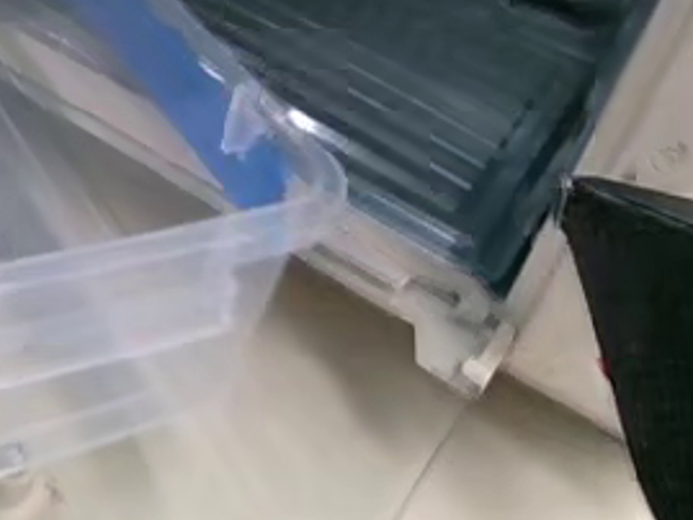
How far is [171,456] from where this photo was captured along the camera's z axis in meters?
0.270

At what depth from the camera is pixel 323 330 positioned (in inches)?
12.53

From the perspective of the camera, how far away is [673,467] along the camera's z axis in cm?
8.8

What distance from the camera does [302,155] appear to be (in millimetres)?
235

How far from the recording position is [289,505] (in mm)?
270

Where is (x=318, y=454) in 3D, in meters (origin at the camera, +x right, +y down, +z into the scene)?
(-0.009, 0.052, 0.285)

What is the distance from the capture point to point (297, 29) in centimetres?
40.2

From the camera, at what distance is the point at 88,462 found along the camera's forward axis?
0.853 ft

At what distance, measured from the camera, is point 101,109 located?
0.332 meters

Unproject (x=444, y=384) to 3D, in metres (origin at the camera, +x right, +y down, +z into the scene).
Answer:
(0.028, 0.036, 0.315)

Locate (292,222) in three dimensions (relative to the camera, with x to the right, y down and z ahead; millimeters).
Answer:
(-12, -8, 218)

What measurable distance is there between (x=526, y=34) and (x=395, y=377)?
193 mm

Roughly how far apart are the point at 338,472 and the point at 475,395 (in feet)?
0.144

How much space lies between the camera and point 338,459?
0.286 metres
